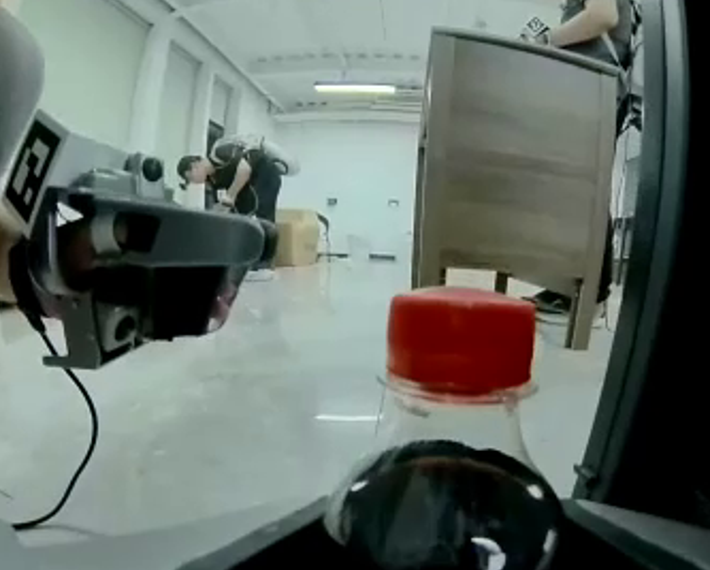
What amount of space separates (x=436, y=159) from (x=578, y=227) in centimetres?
38.4

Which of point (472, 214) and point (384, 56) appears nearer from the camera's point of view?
point (472, 214)

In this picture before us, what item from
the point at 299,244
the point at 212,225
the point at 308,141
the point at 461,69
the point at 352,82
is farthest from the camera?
the point at 308,141

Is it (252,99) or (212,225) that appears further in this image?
(252,99)

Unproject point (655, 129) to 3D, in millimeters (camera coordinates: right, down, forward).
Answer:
(139, -87, 110)

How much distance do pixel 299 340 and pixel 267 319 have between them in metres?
0.29

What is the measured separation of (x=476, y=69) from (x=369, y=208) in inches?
229.08

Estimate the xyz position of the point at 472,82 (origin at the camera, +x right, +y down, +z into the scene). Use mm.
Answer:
(237, -474, 662)

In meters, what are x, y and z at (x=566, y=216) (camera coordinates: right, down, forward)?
(0.491, -0.184, 0.664)

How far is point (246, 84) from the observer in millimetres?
5128

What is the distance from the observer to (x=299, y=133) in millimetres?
6432

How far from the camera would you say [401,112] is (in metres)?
5.85

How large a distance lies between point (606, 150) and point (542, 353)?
1.793 feet

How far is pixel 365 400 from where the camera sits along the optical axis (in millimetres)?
491

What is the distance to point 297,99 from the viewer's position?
609.7 centimetres

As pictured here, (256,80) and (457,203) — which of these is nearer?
(457,203)

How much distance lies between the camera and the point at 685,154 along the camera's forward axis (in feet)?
0.32

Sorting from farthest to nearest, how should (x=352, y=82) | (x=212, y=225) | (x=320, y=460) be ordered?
(x=352, y=82)
(x=320, y=460)
(x=212, y=225)

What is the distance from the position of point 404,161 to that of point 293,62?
8.464 feet

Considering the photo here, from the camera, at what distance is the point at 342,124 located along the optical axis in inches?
246.60

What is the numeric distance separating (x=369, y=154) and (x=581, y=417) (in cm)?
646.4

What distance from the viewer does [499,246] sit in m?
0.70

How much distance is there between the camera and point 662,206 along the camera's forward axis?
0.11m
